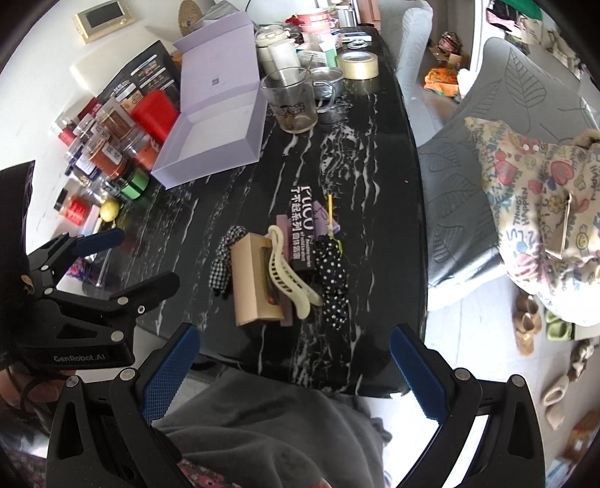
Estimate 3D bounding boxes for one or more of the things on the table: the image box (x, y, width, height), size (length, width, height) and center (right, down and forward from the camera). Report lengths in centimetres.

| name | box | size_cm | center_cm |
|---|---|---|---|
| brown cardboard box | [231, 233, 53, 93] | [9.6, 5.1, 5.4] | [-5.0, 4.5, 26.5] |
| black polka dot scrunchie | [315, 236, 34, 94] | [9.5, 2.8, 4.7] | [3.7, 4.3, 24.7] |

